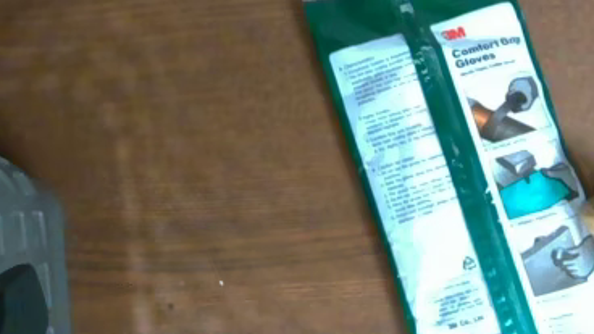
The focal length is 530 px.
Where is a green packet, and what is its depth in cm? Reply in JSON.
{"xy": [436, 87], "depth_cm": 33.7}
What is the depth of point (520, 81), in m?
0.338
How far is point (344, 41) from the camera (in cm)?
35.0
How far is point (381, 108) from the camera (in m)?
0.338
